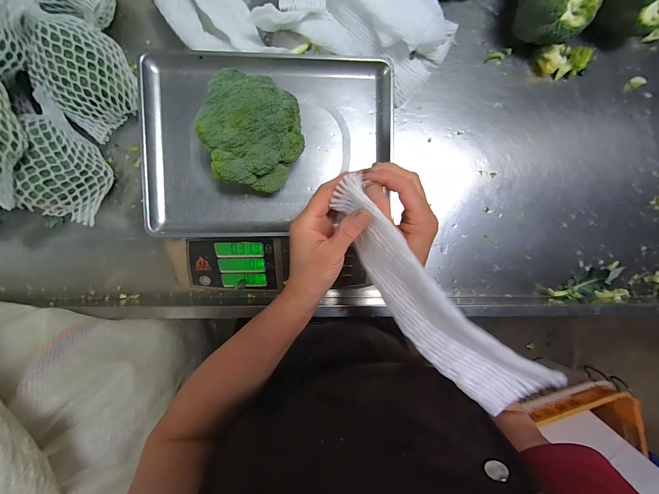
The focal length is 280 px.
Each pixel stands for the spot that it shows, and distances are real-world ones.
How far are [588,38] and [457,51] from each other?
0.27m

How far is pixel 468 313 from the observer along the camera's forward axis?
50.0 cm

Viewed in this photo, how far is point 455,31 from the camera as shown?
0.50 metres

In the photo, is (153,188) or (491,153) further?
(491,153)

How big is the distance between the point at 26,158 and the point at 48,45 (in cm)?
15.3

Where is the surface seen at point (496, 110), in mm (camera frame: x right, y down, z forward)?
(310, -254, 526)

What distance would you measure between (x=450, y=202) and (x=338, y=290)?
263 mm

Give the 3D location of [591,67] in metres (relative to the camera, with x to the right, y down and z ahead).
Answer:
(0.495, -0.341, 0.537)

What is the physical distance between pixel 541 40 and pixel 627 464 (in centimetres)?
154.1

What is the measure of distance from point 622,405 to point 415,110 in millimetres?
1514

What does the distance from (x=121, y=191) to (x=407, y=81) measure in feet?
1.77

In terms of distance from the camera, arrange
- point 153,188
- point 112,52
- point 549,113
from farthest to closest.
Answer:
point 549,113 > point 112,52 > point 153,188

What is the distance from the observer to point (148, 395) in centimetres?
37.5

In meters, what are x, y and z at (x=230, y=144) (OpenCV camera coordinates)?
(-0.105, -0.108, 0.299)

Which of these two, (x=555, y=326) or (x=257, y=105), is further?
(x=555, y=326)

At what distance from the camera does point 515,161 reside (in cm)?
53.4

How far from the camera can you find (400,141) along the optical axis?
50.8 centimetres

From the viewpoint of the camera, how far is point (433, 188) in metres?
0.52

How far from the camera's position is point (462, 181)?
0.53 metres

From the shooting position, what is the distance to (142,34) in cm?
50.6

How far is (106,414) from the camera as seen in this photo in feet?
1.13

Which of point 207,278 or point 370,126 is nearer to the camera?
point 370,126

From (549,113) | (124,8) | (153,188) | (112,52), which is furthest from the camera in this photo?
(549,113)
